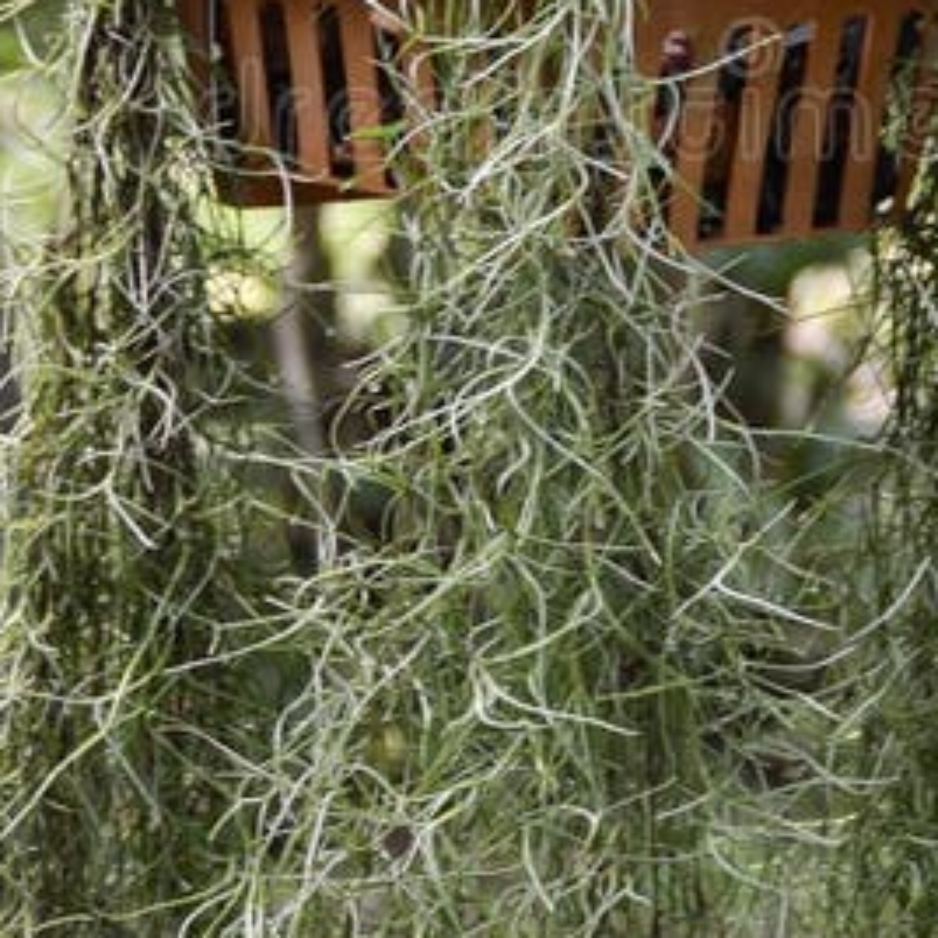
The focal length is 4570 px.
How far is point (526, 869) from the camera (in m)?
1.396
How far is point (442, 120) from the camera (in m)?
1.415
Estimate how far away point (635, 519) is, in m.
1.408
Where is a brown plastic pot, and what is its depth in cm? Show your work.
Pixel: (705, 47)
Endpoints: (180, 12), (929, 96)
Span in pixels = sqrt((929 - 180)^2 + (96 - 12)^2) = 754 px
Actual span ≈ 24.0 cm
Distance = focal length * actual span / span in pixels = 4570 * 24.0 / 754 = 145.5 cm
